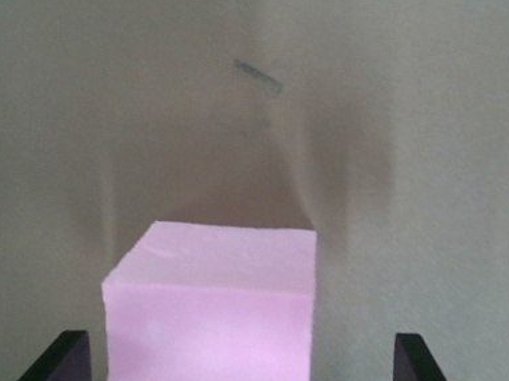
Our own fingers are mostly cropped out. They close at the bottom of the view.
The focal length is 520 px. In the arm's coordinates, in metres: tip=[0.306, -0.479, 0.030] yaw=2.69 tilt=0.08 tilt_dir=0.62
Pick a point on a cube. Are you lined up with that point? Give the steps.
Cube: pixel (211, 363)
Going straight down, the gripper lands at: (242, 363)
Offset right in the image: about -0.007 m
Offset up in the image: about 0.011 m
Image right, in the arm's axes = (cos(yaw), sin(yaw)) = (cos(2.69), sin(2.69)) = (-0.900, 0.436)
Image up, in the arm's axes = (-sin(yaw), cos(yaw)) = (-0.436, -0.900)
Move = offset right * image right + offset up * image up = -0.007 * (-0.900, 0.436) + 0.011 * (-0.436, -0.900) = (0.002, -0.013) m
Goal = tip + move = (0.306, -0.479) + (0.002, -0.013) = (0.308, -0.492) m
Length of the move = sqrt(0.002^2 + (-0.013)^2) = 0.013 m
Lined up (within 0.02 m)? 0.013 < 0.02, so yes
